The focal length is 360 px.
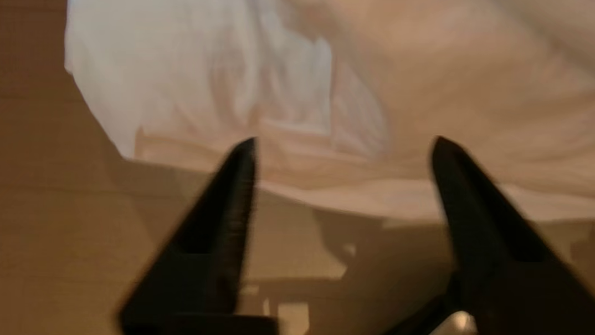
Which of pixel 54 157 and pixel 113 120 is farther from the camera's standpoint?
pixel 54 157

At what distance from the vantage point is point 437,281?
0.764m

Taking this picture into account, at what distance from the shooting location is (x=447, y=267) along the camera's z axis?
0.763m

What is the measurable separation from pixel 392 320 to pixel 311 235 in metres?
0.263

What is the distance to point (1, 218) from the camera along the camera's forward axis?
793 mm

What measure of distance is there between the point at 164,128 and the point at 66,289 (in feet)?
2.511

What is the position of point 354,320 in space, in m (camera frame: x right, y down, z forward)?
(0.129, 0.339, 0.793)

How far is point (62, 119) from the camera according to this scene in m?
0.783

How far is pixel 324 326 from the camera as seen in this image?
801 millimetres

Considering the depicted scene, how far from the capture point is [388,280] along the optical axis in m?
0.774

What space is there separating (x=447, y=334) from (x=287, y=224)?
1.211 feet

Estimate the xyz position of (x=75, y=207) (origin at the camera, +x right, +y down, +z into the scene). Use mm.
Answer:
(-471, 86, 786)

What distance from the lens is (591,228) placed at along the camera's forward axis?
75.7cm

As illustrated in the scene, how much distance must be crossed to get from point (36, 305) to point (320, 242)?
0.657m

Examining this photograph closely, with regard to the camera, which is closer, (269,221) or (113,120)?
(113,120)

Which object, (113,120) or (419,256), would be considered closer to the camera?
(113,120)

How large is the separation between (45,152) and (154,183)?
9.52 inches

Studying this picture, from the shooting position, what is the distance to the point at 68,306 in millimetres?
833

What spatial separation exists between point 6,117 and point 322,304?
78.4 centimetres

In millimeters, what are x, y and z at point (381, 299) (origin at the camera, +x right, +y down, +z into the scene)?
(185, 288, 781)

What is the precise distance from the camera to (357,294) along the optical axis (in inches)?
30.86
